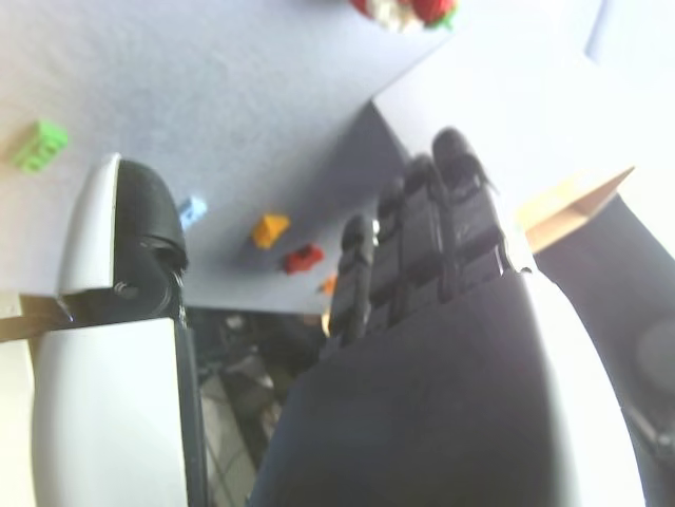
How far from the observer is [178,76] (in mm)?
211

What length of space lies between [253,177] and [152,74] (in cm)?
12.4

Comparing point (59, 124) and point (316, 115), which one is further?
point (316, 115)

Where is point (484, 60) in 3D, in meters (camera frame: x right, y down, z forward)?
(0.097, -0.165, 0.273)

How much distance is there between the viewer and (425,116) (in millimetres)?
281

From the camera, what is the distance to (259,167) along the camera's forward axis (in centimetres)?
31.2

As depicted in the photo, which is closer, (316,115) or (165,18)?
(165,18)

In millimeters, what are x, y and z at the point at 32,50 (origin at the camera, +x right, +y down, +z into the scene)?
(-161, -108, 164)

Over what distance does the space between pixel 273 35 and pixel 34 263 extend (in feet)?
0.875

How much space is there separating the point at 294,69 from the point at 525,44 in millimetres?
177

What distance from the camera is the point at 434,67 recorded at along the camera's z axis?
0.286 m

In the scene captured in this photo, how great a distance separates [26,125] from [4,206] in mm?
73

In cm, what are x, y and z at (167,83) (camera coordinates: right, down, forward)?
(-11.9, -11.4, 21.1)

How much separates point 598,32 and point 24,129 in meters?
0.525

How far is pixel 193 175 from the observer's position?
285 mm

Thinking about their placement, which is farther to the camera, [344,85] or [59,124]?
[344,85]

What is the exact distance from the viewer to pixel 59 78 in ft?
0.592

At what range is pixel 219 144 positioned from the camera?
10.63 inches

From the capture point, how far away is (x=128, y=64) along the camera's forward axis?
0.192 meters

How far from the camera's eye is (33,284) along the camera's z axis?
302mm
